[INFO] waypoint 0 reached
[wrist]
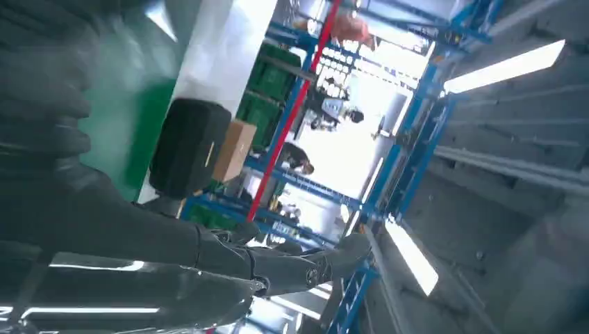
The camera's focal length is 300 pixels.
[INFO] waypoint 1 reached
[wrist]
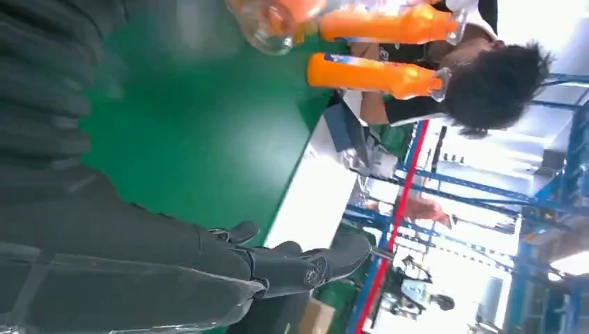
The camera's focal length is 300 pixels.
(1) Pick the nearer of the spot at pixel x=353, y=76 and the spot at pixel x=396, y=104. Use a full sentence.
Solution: Measured from the camera, the closer of the spot at pixel x=353, y=76 and the spot at pixel x=396, y=104 is the spot at pixel x=353, y=76.
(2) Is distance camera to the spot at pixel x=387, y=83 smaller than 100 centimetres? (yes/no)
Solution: yes
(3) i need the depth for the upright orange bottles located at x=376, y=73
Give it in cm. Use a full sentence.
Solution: The upright orange bottles located at x=376, y=73 is at a depth of 63 centimetres.
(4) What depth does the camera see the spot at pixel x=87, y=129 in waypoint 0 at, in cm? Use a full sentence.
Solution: The spot at pixel x=87, y=129 in waypoint 0 sits 48 centimetres from the camera.
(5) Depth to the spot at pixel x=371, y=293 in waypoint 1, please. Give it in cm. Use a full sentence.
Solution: Measured from the camera, the spot at pixel x=371, y=293 in waypoint 1 is 181 centimetres away.
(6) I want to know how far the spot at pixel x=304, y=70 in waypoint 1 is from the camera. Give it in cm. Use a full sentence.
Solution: From the lens, the spot at pixel x=304, y=70 in waypoint 1 is about 68 centimetres away.
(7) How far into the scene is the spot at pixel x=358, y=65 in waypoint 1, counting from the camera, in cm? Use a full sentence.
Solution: In camera coordinates, the spot at pixel x=358, y=65 in waypoint 1 has a depth of 64 centimetres.
